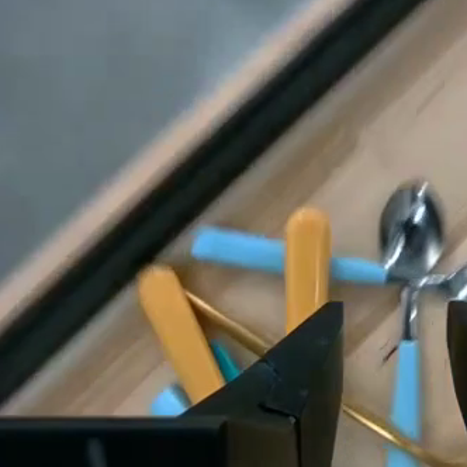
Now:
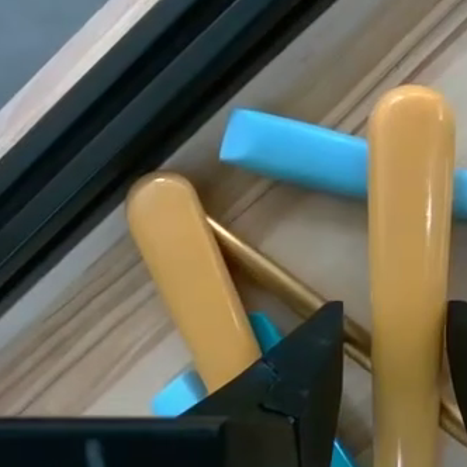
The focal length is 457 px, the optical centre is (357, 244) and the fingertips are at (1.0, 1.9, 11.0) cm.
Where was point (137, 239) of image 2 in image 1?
[143, 305]
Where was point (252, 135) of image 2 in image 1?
[211, 242]
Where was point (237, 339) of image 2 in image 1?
[207, 363]
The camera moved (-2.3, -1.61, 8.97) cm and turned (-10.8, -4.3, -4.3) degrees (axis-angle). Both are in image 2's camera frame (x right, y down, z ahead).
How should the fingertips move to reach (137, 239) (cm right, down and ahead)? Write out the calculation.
Same point in image 1: (143, 305)
Lens distortion: small
Corrected for the turn = (143, 305) rotated by (10.8, 4.3, 4.3) degrees = (184, 204)
Shift in x = 184 - 137 = 47 px
Pixels from centre = 184 - 357 = -173 px
Depth = (focal length * move right - pixels from centre * move ahead) / shift = (457 * (-2.3) - (-173) * 8.97) / 47 = (-1051.1 - (-1551.81)) / 47 = 500.71 / 47 = 10.7 cm
Right of the camera = (x - centre x) * depth / focal length = (137 - 357) * 10.7 / 457 = -5.2 cm
Down from the camera = (y - centre y) * depth / focal length = (239 - 244) * 10.7 / 457 = -0.1 cm
Offset = (right, down, depth) - fingertips = (-5.2, -0.1, 10.7) - (1.0, 1.9, 11.0) = (-6.2, -2.0, -0.3) cm
Is that point where the fingertips would close? no
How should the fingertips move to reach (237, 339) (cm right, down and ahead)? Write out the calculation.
Same point in image 1: (207, 363)
Lens distortion: small
Corrected for the turn = (207, 363) rotated by (10.8, 4.3, 4.3) degrees = (243, 263)
Shift in y = 263 - 339 = -76 px
Pixels from centre = 263 - 244 = 19 px
Depth = (focal length * move down - pixels from centre * move ahead) / shift = (457 * (-1.61) - 19 * 8.97) / (-76) = (-735.77 - 170.43) / (-76) = -906.2 / (-76) = 11.9 cm
Right of the camera = (x - centre x) * depth / focal length = (237 - 357) * 11.9 / 457 = -3.1 cm
Down from the camera = (y - centre y) * depth / focal length = (339 - 244) * 11.9 / 457 = 2.5 cm
Offset = (right, down, depth) - fingertips = (-3.1, 2.5, 11.9) - (1.0, 1.9, 11.0) = (-4.1, 0.6, 0.9) cm
Is that point where the fingertips would close? maybe
